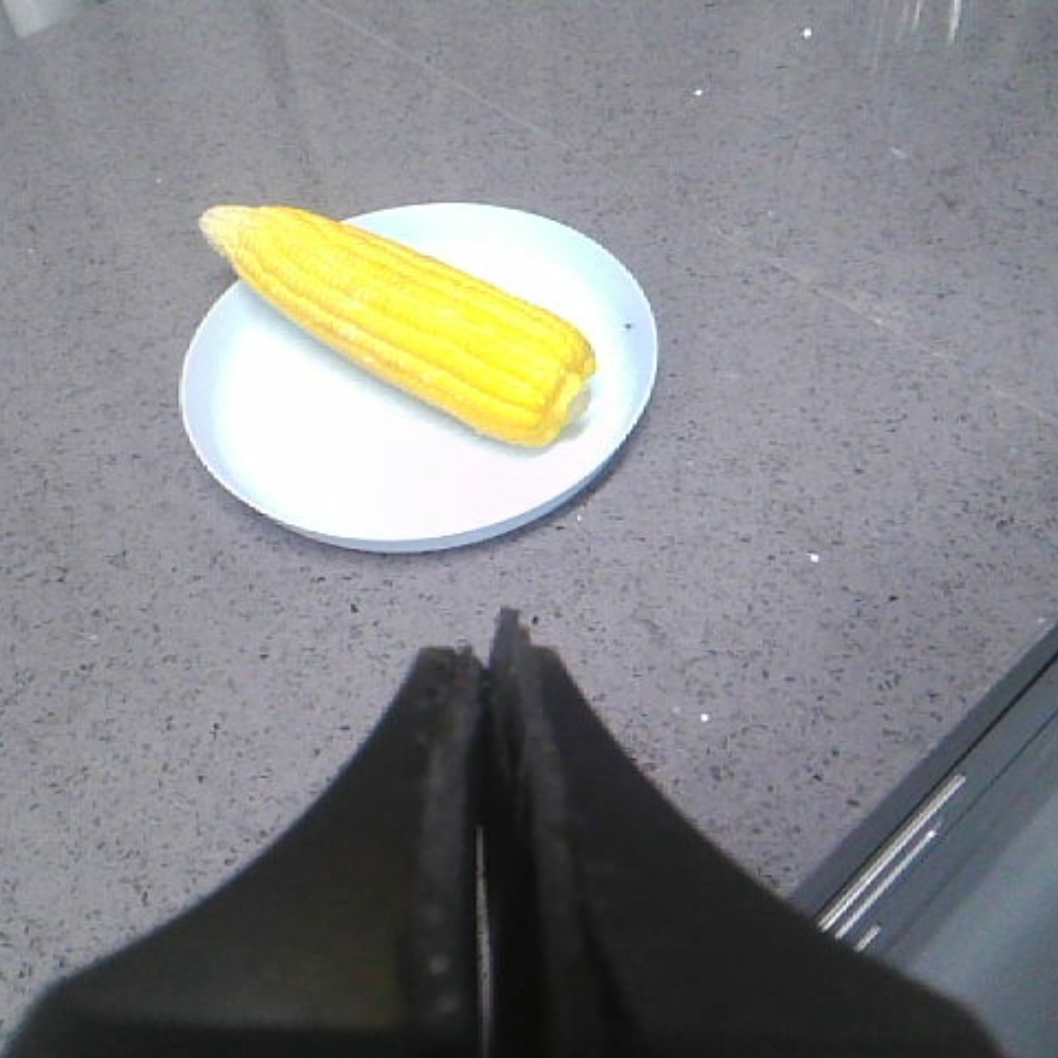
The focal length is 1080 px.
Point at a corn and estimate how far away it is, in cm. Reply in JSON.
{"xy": [437, 331], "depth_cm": 38.4}
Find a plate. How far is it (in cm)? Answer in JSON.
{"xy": [353, 463], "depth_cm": 40.0}
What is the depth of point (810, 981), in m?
0.062
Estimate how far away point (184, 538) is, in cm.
38.9
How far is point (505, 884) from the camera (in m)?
0.097
